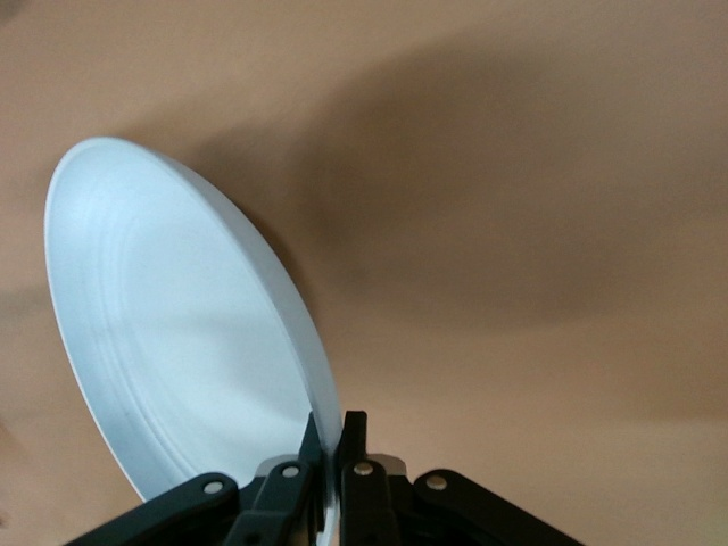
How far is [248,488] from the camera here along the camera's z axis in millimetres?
117

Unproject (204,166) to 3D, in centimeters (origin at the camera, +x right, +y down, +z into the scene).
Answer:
(-12.2, -8.1, 32.8)

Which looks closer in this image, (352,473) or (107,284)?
(352,473)

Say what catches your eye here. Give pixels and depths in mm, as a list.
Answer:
- light blue plate (172, 307): 223 mm

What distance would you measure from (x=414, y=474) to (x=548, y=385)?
166 millimetres

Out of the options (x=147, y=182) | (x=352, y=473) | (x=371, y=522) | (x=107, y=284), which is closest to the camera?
(x=371, y=522)

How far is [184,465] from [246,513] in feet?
0.573

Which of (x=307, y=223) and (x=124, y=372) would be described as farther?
(x=307, y=223)

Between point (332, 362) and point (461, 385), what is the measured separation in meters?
0.108

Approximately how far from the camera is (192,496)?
0.105 m

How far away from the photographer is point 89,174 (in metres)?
0.191

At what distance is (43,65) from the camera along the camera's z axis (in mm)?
334

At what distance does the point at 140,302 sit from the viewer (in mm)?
230

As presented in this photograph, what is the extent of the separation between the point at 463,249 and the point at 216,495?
22.9 cm

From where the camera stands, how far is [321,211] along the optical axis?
315 mm

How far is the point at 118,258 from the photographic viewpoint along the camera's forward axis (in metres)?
0.223

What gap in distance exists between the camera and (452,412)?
0.363 m

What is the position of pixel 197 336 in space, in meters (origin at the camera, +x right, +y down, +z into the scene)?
(-0.086, 0.031, 0.223)
